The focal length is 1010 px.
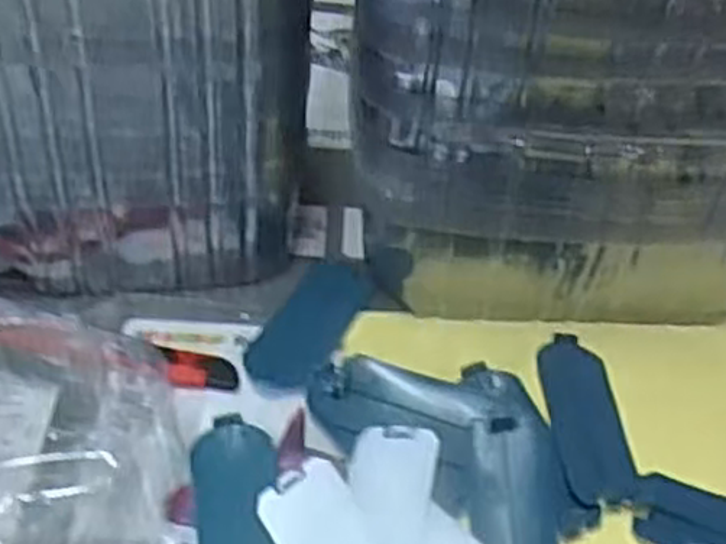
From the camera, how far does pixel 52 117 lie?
1.267 ft

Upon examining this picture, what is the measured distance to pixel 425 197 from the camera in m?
0.407

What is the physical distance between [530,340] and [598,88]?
13.6 cm

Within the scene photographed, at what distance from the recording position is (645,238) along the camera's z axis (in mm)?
416

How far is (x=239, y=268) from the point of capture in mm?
458

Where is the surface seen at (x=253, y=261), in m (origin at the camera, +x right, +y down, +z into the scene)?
(-0.049, -0.005, 0.456)

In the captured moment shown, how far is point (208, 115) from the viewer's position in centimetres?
39.3

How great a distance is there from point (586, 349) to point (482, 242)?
76mm

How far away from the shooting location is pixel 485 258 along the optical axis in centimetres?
42.7

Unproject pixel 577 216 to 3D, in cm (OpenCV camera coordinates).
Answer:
(8.7, -2.2, 40.6)

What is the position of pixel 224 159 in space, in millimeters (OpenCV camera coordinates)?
(-56, -45, 410)

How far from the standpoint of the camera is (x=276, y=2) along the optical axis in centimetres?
38.0

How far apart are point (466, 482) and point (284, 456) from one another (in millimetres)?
74

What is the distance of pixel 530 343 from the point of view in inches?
17.84

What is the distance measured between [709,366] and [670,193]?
0.098 meters

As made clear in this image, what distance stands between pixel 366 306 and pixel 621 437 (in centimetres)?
12.9

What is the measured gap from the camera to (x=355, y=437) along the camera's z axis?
0.404 metres

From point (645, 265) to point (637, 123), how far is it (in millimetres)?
77

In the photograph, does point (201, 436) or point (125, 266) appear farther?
point (125, 266)

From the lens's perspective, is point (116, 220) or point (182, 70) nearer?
point (182, 70)
